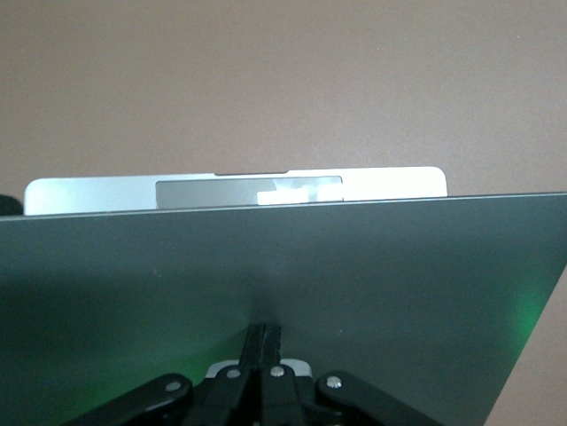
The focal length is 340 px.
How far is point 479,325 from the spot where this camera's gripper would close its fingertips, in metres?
0.105

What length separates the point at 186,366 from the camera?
6.36 inches

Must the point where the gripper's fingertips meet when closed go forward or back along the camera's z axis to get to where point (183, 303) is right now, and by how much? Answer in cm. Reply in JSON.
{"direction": "back", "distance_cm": 2.1}

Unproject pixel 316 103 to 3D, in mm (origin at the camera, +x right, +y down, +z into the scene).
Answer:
(24, -89, 268)

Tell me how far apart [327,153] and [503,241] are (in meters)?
0.149

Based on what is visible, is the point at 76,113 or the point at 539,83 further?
the point at 539,83

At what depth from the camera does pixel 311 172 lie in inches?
10.14

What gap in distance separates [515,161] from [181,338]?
291 millimetres

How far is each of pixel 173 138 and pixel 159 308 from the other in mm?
147

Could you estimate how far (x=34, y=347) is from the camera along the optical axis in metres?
0.147

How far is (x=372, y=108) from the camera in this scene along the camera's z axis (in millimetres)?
274

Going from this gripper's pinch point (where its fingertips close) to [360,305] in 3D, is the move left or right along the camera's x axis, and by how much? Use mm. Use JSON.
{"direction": "right", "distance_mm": 43}

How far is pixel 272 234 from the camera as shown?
0.433ft

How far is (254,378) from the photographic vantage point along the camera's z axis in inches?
4.85

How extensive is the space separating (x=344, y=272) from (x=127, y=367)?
0.110 meters

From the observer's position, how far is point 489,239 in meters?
0.140

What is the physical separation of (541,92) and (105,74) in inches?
14.05

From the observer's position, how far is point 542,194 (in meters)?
0.132

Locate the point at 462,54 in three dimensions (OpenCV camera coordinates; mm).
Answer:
(149, -138, 289)

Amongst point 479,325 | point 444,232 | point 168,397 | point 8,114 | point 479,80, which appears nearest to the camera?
point 168,397

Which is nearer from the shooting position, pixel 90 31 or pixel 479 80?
pixel 90 31

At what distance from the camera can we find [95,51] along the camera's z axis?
0.251m

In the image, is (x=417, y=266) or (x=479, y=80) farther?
(x=479, y=80)

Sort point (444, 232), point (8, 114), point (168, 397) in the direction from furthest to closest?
1. point (8, 114)
2. point (444, 232)
3. point (168, 397)

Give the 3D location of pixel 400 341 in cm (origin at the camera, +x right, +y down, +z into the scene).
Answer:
(5.5, 6.0, 16.6)

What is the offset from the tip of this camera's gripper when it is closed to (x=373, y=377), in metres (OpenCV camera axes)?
(0.055, 0.020, 0.012)

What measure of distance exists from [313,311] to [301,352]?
2.6cm
